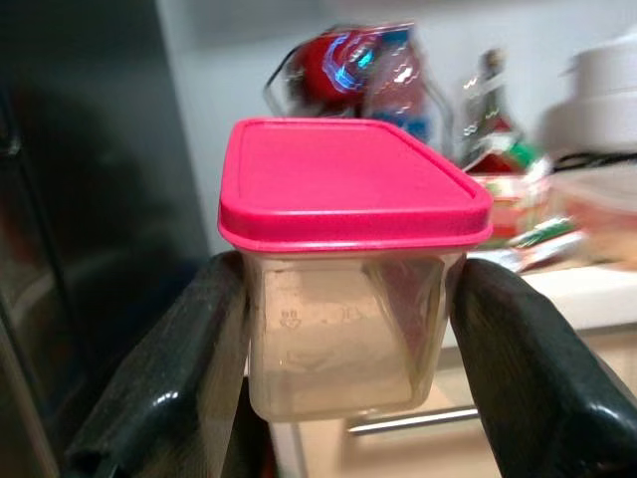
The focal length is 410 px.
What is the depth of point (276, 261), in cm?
8.7
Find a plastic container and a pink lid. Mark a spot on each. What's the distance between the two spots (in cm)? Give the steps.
Plastic container: pixel (352, 223), depth ≈ 8.3 cm
Pink lid: pixel (317, 184), depth ≈ 9.8 cm
Gap in the image plane ≈ 1.2 cm
Depth gap = 9.8 − 8.3 = 1.5 cm
Total distance = √(gap in the image plane² + depth gap²) = √(1.2² + 1.5²) = 1.9 cm
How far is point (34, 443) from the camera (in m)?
0.291
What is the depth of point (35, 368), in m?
0.291
